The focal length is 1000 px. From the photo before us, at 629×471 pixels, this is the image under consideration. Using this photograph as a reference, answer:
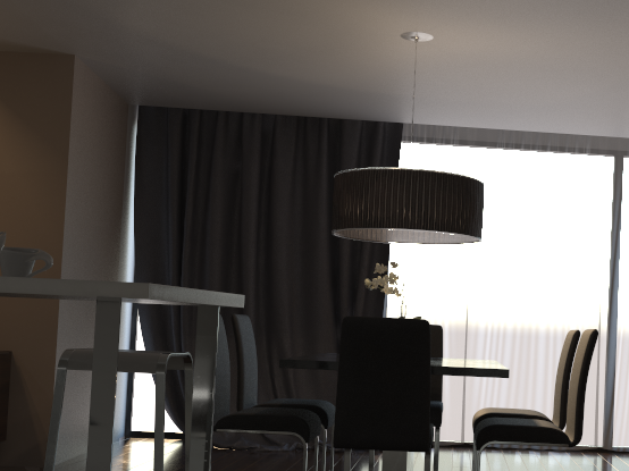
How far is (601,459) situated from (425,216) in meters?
3.44

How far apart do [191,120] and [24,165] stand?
179 cm

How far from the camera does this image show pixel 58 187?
6.39m

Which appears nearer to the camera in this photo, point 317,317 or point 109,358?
point 109,358

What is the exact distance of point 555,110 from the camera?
6.85m

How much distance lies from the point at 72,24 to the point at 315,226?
266cm

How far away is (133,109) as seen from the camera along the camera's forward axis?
312 inches

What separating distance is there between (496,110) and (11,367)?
11.7ft

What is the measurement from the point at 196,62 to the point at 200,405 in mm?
3587

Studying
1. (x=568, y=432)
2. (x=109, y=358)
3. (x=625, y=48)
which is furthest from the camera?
(x=625, y=48)

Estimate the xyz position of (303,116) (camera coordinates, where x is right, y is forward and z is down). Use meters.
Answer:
(-0.07, 8.02, -0.93)

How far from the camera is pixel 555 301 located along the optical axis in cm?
796

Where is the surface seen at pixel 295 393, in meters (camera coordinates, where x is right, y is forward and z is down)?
(-0.14, 7.74, 1.21)

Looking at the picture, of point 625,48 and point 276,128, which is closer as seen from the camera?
point 625,48

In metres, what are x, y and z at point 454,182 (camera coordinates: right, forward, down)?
(0.70, 5.01, -0.27)

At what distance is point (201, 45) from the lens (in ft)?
19.7

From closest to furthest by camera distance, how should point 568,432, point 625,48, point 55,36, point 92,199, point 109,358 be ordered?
point 109,358 < point 568,432 < point 625,48 < point 55,36 < point 92,199

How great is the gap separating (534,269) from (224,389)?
3670 mm

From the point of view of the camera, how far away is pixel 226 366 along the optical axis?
16.8 ft

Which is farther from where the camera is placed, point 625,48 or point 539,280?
point 539,280

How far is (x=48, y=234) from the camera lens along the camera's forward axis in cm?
637

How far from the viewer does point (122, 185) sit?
768 centimetres

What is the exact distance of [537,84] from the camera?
6.20 meters
